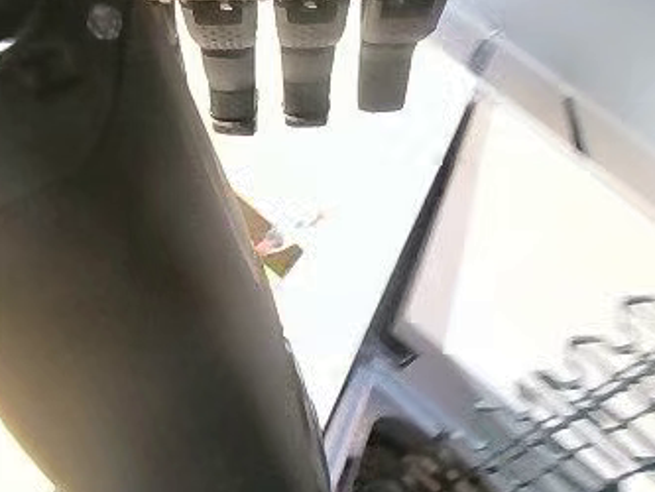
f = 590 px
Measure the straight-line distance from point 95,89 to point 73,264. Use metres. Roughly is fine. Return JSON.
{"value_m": 0.02}
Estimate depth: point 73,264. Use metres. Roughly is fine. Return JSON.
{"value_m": 0.06}
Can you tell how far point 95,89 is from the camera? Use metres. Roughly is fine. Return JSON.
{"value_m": 0.05}
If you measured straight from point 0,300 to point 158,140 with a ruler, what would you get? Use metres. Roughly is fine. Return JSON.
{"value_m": 0.02}
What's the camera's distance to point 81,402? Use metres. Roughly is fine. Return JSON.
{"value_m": 0.07}
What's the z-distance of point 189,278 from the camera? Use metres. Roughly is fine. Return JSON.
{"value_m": 0.07}
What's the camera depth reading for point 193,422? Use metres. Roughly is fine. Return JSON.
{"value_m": 0.08}
